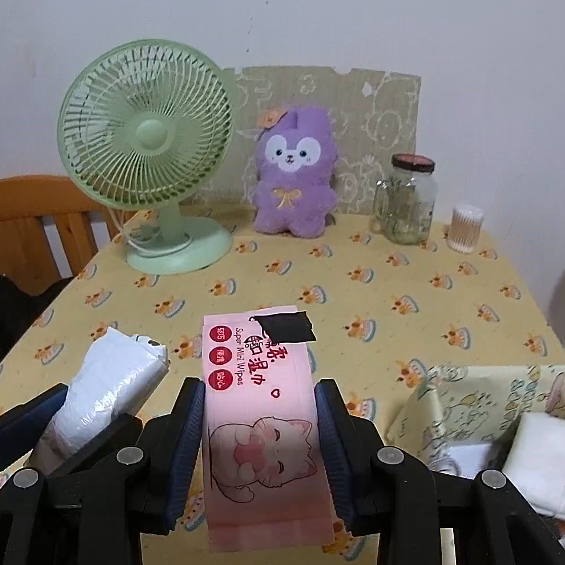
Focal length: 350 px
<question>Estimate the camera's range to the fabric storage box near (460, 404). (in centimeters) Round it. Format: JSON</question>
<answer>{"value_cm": 21}</answer>
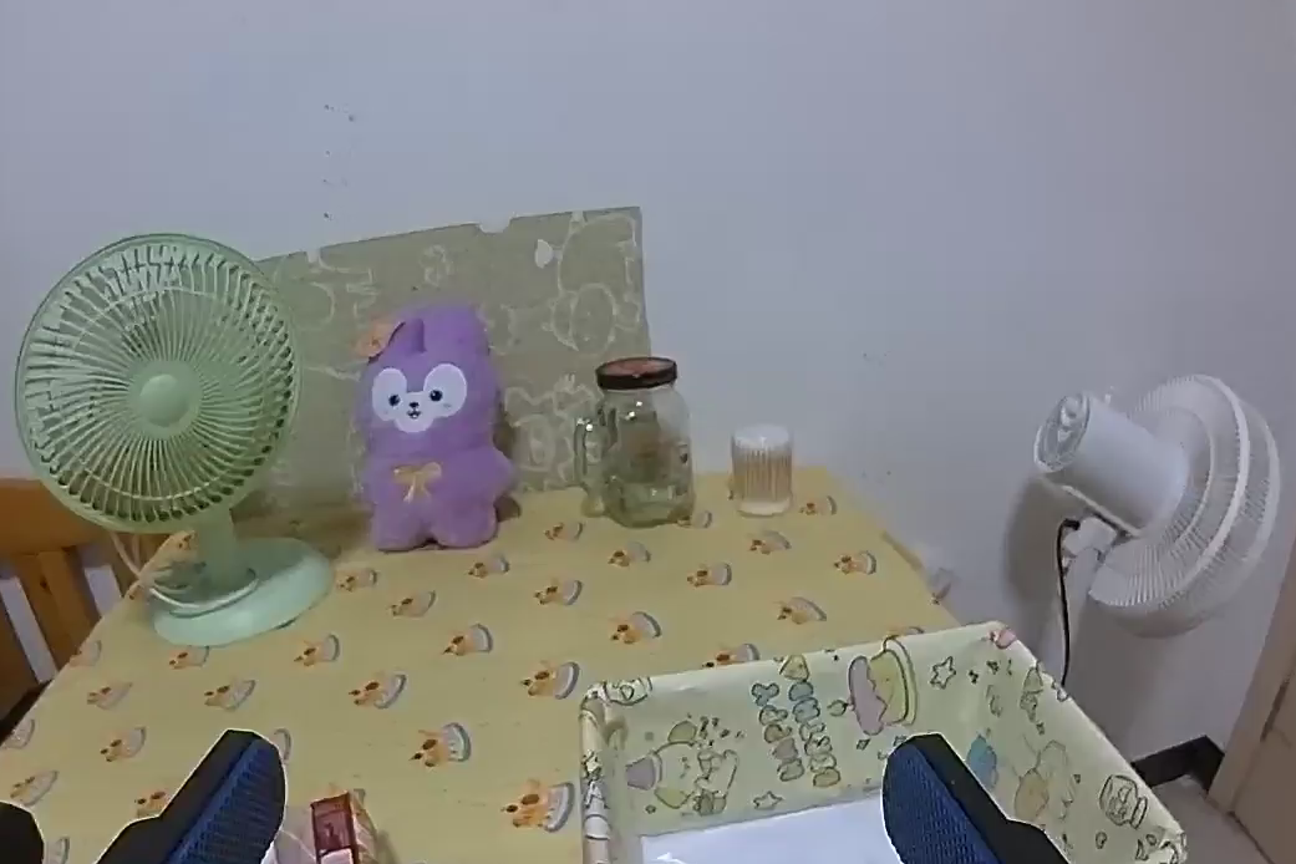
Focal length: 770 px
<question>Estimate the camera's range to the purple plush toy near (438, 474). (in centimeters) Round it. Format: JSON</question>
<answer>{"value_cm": 67}</answer>
